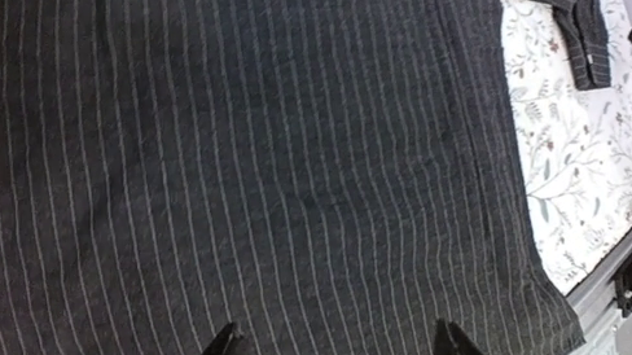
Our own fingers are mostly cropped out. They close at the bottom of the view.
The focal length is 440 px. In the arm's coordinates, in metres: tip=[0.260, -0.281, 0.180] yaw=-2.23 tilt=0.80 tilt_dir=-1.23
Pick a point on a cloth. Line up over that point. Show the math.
Cloth: pixel (231, 110)
Going straight down, the gripper lands at: (199, 260)
Gap right in the picture ≈ 0.016 m
Gap up in the picture ≈ 0.091 m
Picture right, in the arm's axes = (cos(yaw), sin(yaw)) = (cos(-2.23), sin(-2.23)) = (-0.612, -0.790)
Picture up, in the arm's axes = (-sin(yaw), cos(yaw)) = (0.790, -0.612)
Move = gap right · picture right + gap up · picture up = 0.016 · (-0.612, -0.790) + 0.091 · (0.790, -0.612) = (0.062, -0.068) m
Target = tip + move = (0.260, -0.281) + (0.062, -0.068) = (0.322, -0.349) m
Length of the move = √(0.062² + (-0.068)²) = 0.092 m
Lined up before the move (within 0.02 m)? 0.092 ≥ 0.02, so no
